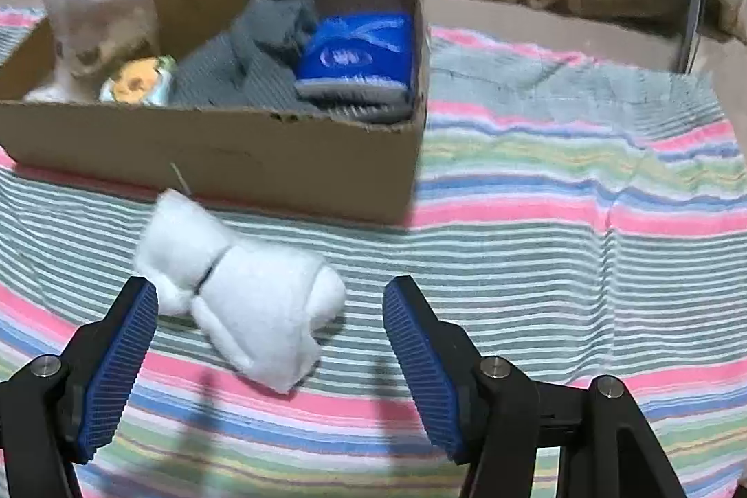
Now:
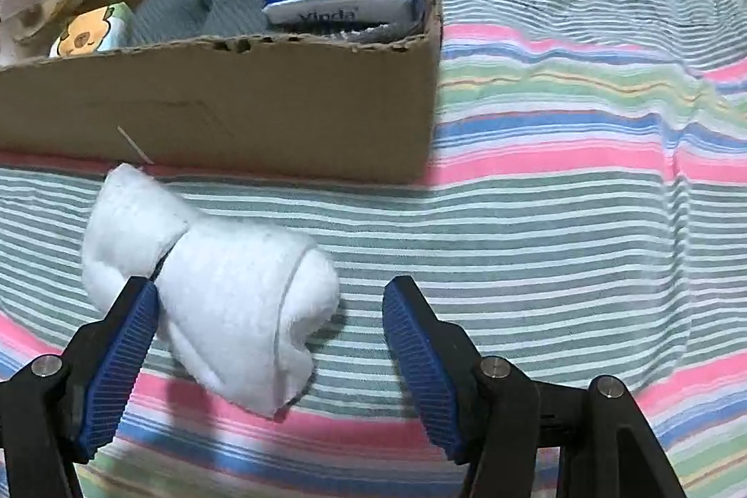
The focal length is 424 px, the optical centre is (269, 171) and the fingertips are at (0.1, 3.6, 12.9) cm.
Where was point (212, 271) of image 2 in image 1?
[251, 278]
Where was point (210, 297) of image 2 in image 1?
[250, 297]
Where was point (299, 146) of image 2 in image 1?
[314, 191]
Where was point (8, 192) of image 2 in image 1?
[55, 205]
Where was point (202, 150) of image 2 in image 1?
[237, 188]
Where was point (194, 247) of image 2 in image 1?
[237, 260]
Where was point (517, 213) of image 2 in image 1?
[472, 250]
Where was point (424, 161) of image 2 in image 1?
[405, 208]
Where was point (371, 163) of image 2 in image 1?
[366, 208]
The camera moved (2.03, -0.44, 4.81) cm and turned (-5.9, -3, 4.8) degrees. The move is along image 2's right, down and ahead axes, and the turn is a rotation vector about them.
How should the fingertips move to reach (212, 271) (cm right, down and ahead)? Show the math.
Same point in image 1: (251, 278)
Lens distortion: small
Without the rotation = (251, 278) rotated by (5.9, 3, -4.8) degrees = (280, 233)
Shift in x = 280 - 212 = 68 px
Pixels from centre = 280 - 269 = 11 px
Depth = (focal length × move right - pixels from centre × move ahead) / shift = (424 × 2.03 - 11 × 4.81) / 68 = (860.72 - 52.91) / 68 = 807.81 / 68 = 11.9 cm
Right of the camera = (x - centre x) × depth / focal length = (212 - 269) × 11.9 / 424 = -1.6 cm
Down from the camera = (y - centre y) × depth / focal length = (271 - 171) × 11.9 / 424 = 2.8 cm
From the fingertips = (right, down, depth) - fingertips = (-1.6, 2.8, 11.9) - (0.1, 3.6, 12.9) = (-1.7, -0.8, -1.0) cm
Between the fingers? yes
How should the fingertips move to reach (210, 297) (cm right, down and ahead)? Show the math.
Same point in image 1: (250, 297)
Lens distortion: small
Without the rotation = (250, 297) rotated by (5.9, 3, -4.8) degrees = (281, 251)
Shift in x = 281 - 210 = 71 px
Pixels from centre = 281 - 269 = 12 px
Depth = (focal length × move right - pixels from centre × move ahead) / shift = (424 × 2.03 - 12 × 4.81) / 71 = (860.72 - 57.72) / 71 = 803 / 71 = 11.3 cm
Right of the camera = (x - centre x) × depth / focal length = (210 - 269) × 11.3 / 424 = -1.6 cm
Down from the camera = (y - centre y) × depth / focal length = (297 - 171) × 11.3 / 424 = 3.4 cm
From the fingertips = (right, down, depth) - fingertips = (-1.6, 3.4, 11.3) - (0.1, 3.6, 12.9) = (-1.7, -0.2, -1.6) cm
Between the fingers? yes
